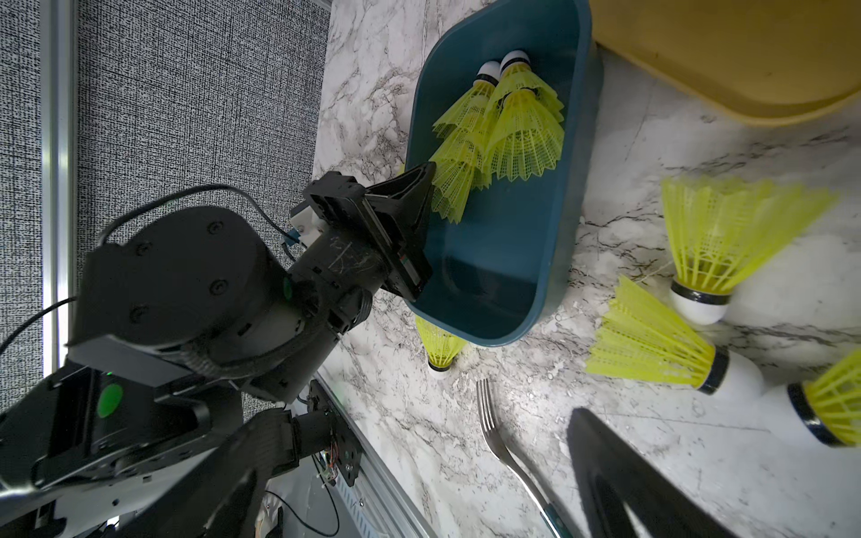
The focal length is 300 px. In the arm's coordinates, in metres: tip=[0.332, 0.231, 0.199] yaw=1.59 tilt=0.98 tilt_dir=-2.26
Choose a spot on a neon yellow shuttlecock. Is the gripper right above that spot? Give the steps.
Neon yellow shuttlecock: at (454, 184)
Spot straight below the gripper: (589, 367)
Offset right in the picture ≈ -0.100 m
Offset up in the picture ≈ 0.132 m
Picture right, in the arm's axes = (cos(yaw), sin(yaw)) = (cos(1.59), sin(1.59)) = (-0.019, 1.000)
Picture up, in the arm's axes = (-sin(yaw), cos(yaw)) = (-1.000, -0.019)
Move = offset right × picture right + offset up × picture up = -0.100 × (-0.019, 1.000) + 0.132 × (-1.000, -0.019) = (-0.130, -0.103) m
Target = tip + move = (0.332, 0.231) + (-0.130, -0.103) = (0.202, 0.128) m
Length of the move = √((-0.130)² + (-0.103)²) = 0.166 m
Lined up (within 0.02 m)? 0.166 ≥ 0.02, so no
